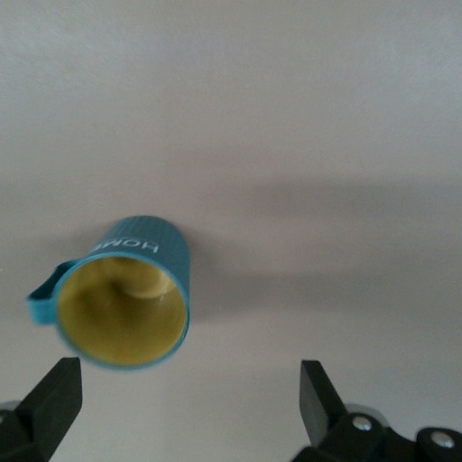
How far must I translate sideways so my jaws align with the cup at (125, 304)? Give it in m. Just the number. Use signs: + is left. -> +0.06
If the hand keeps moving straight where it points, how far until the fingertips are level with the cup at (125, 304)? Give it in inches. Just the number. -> 5
